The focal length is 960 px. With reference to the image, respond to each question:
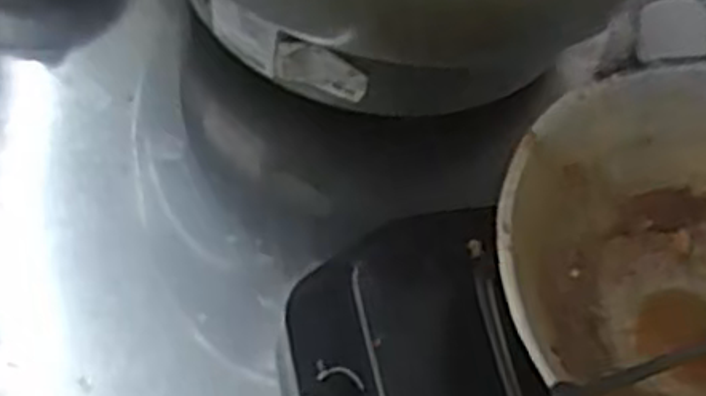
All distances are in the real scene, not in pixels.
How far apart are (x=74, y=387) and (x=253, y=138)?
0.30m

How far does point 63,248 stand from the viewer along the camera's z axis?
753 mm

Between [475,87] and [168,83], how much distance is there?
0.926ft

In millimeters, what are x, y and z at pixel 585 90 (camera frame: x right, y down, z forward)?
(138, -65, 590)

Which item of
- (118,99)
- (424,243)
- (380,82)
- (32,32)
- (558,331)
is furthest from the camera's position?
(32,32)

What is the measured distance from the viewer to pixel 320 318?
0.66 meters

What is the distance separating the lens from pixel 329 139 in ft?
2.83

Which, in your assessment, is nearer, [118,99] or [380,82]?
[380,82]

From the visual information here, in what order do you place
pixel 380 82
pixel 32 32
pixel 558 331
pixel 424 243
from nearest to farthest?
1. pixel 558 331
2. pixel 424 243
3. pixel 380 82
4. pixel 32 32

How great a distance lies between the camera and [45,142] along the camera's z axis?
808 millimetres

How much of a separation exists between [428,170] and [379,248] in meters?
0.20

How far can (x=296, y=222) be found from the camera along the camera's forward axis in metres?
0.90

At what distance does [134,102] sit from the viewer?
2.716 feet

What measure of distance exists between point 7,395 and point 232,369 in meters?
0.16

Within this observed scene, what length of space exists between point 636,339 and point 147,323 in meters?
0.34

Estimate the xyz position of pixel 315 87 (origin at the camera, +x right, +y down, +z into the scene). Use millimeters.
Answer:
(-31, -89, 765)

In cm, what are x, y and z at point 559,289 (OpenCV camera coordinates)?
(12.2, 5.4, 59.1)

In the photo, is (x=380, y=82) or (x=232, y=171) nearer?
(x=380, y=82)

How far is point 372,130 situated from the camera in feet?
2.76

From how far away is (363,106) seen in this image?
0.78 m

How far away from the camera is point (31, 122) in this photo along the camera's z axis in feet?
2.68

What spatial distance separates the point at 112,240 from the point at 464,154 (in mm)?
305
